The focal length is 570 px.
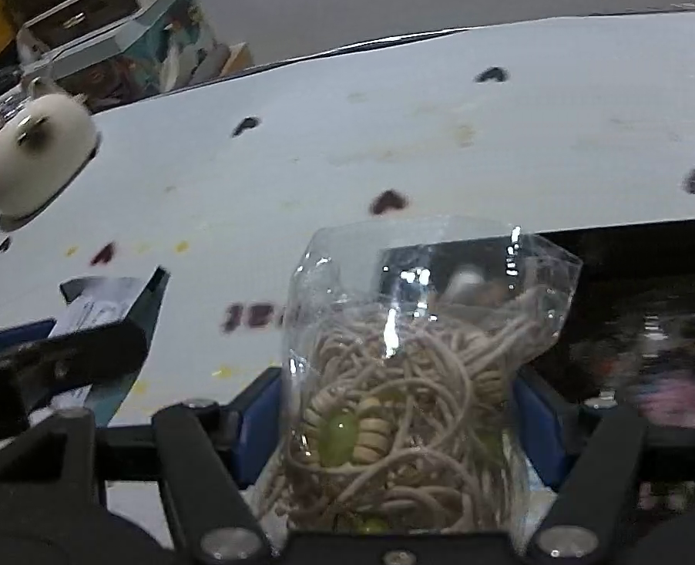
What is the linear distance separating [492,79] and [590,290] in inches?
10.69

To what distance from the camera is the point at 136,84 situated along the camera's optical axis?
1.09 meters

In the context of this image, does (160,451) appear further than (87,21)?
No

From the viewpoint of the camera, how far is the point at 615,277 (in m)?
0.30

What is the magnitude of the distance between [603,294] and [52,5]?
4.152 feet

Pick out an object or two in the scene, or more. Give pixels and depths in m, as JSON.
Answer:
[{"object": "dark rectangular tray", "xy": [669, 318], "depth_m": 0.278}]

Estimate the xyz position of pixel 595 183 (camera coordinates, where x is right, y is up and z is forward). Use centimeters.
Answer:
(17.9, 7.1, 38.3)

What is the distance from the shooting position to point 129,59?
1056 millimetres

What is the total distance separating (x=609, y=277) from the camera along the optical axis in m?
0.30

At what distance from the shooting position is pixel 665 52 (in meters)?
0.44

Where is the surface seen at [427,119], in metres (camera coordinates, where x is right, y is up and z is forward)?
(0.070, 0.145, 0.493)

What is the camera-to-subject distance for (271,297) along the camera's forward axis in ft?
1.41

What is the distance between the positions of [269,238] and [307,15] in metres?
0.97

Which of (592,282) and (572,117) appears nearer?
(592,282)

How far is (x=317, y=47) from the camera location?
1302 millimetres

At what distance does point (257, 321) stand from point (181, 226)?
0.16 m

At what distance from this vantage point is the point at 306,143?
534 mm

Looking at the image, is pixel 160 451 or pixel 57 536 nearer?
pixel 57 536
